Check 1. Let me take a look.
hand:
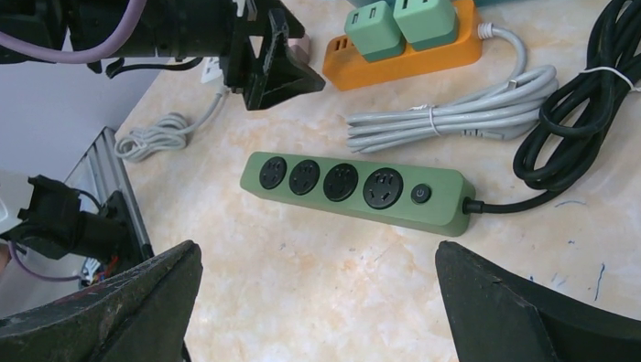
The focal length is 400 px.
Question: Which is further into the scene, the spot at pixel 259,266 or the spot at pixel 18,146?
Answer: the spot at pixel 18,146

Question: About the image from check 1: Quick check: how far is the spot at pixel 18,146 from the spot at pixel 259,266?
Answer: 617 millimetres

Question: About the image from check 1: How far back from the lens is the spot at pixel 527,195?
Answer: 285 millimetres

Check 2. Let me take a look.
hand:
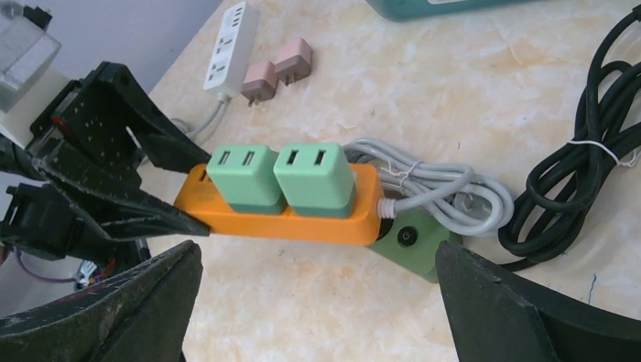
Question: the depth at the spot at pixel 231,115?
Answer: 571 millimetres

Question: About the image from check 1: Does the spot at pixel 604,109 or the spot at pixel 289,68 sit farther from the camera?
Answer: the spot at pixel 289,68

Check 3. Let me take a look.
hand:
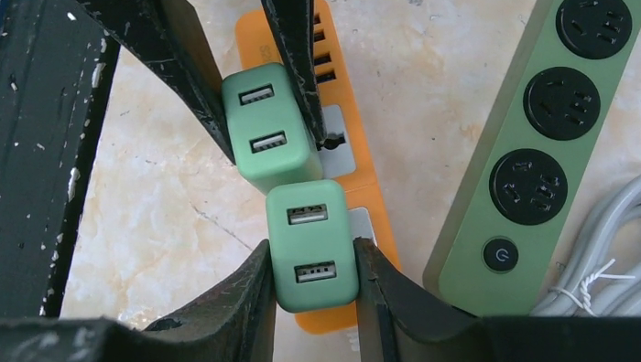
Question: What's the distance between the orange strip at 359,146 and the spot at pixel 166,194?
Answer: 114 millimetres

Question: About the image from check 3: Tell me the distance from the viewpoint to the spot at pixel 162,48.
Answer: 114 millimetres

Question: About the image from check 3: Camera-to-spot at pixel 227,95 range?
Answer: 140 millimetres

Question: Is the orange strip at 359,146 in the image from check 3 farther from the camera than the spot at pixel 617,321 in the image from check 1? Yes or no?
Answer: yes

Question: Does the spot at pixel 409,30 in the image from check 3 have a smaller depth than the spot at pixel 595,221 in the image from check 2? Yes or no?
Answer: yes

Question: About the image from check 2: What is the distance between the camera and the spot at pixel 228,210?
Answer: 286 millimetres

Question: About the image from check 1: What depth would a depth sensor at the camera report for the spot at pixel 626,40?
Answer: 264 millimetres

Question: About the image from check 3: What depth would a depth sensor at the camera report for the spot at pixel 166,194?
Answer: 221 millimetres

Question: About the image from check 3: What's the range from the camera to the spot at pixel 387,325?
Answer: 80 millimetres

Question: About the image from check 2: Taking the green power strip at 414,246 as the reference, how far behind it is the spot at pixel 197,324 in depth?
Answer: 140 millimetres

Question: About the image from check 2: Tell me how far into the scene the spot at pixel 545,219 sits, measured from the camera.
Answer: 265 millimetres

